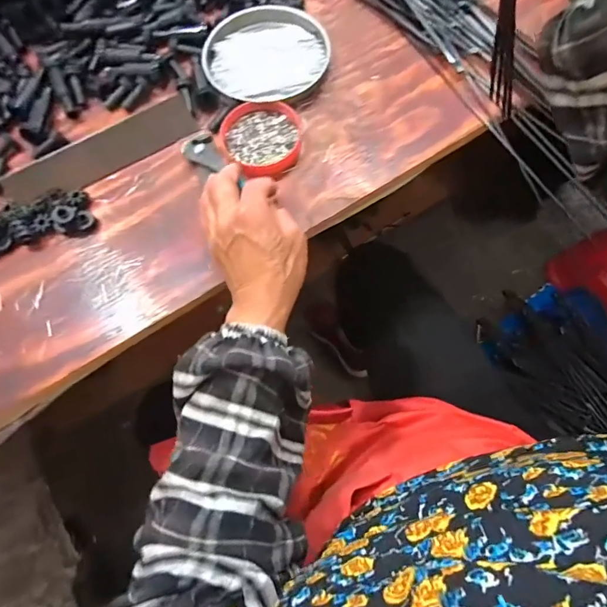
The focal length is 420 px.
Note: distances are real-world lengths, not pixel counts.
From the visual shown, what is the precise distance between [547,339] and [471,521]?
0.93 metres

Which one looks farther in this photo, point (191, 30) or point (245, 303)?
point (191, 30)

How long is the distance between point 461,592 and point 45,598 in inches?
42.64

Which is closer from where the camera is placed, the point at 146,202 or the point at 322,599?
the point at 322,599

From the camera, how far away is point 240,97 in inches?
17.39

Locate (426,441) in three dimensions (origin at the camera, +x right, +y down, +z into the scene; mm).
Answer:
(124, 139, 409)

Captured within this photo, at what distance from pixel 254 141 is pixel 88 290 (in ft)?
0.72

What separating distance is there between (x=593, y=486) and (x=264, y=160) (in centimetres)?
37.7

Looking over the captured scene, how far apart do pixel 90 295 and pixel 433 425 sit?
1.198 ft

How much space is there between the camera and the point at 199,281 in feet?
1.35

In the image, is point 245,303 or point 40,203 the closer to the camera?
point 245,303

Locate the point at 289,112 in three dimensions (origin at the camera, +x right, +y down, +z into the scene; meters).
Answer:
(-0.013, -0.196, 0.438)

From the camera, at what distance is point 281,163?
0.43m

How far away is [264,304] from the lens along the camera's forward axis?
1.094ft

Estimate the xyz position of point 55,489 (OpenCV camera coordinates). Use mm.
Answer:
(-656, 497, 1136)

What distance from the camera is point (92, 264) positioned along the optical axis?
1.353ft

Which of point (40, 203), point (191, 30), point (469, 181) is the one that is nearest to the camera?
point (40, 203)

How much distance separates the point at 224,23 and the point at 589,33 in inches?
15.37

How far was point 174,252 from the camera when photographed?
1.382 feet

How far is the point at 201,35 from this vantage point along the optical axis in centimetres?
47.6

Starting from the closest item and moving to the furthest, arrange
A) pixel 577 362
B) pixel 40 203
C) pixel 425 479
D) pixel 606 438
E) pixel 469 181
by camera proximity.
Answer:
pixel 606 438 → pixel 425 479 → pixel 40 203 → pixel 577 362 → pixel 469 181

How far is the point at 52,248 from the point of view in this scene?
1.383 feet

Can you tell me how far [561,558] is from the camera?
0.612 ft
